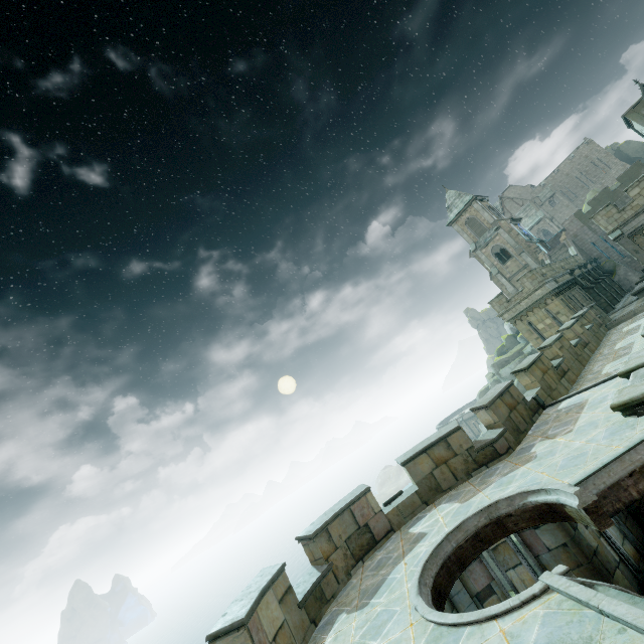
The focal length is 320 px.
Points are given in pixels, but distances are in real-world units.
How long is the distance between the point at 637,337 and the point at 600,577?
36.7 feet

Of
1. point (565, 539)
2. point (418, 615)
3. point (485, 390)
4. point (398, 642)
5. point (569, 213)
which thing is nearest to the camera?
point (398, 642)

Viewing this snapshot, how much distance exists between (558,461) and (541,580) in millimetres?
3940

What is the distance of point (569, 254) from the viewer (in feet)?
126

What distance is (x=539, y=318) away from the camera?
2453 cm

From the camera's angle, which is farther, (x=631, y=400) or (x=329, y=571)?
(x=329, y=571)

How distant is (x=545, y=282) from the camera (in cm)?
2364

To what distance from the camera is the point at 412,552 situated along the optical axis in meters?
7.57

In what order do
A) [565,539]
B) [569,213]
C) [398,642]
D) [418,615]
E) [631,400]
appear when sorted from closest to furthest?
[398,642]
[418,615]
[631,400]
[565,539]
[569,213]

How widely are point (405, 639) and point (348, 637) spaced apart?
62.6 inches

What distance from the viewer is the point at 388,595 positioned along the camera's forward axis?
645 centimetres

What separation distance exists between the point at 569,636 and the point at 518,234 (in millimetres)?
50625

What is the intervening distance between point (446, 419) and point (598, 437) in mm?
75082

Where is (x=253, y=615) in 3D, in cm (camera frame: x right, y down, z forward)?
(-124, 527, 579)

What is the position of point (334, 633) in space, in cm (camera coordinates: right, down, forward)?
(25, 617, 638)

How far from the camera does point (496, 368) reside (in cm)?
4225

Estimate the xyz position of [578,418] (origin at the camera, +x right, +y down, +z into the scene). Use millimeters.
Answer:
(7127, 2674, 8961)

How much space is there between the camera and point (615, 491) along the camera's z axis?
5.62 m

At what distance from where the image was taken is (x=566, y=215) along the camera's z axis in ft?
215

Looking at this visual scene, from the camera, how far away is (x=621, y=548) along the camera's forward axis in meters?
9.13

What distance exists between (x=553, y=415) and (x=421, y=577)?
7.30 meters

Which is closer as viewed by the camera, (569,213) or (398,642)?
(398,642)

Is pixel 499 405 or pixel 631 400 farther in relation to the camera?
pixel 499 405
